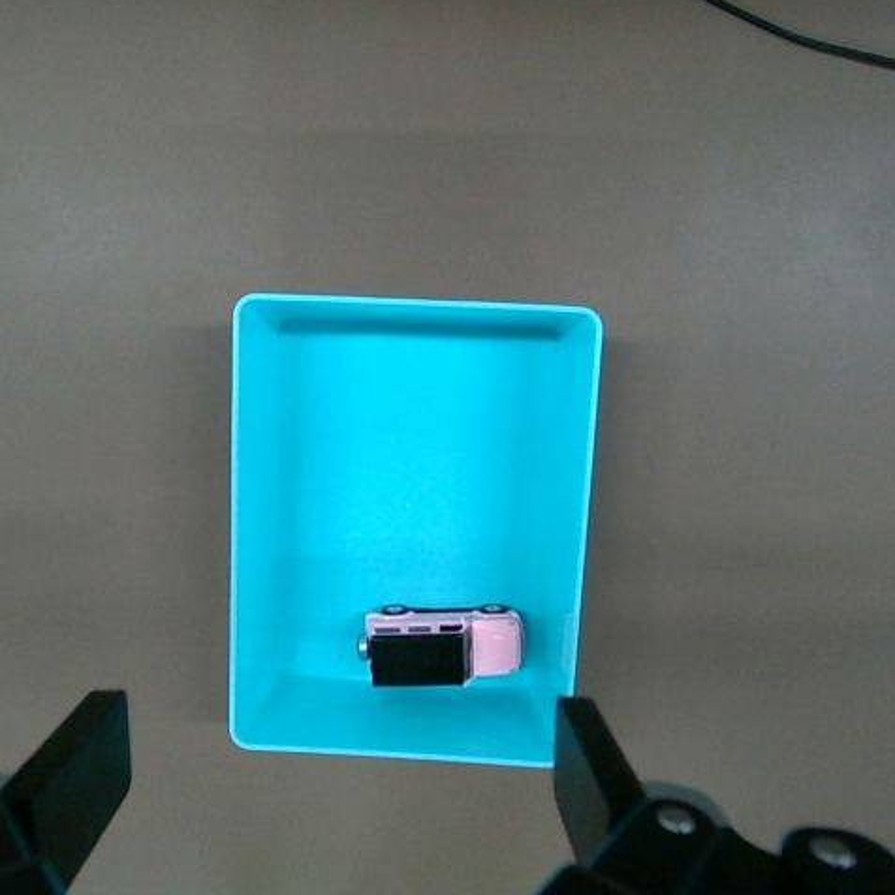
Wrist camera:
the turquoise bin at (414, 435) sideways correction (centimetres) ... right: 2.9
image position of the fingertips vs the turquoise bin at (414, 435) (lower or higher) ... lower
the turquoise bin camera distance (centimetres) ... 56.8
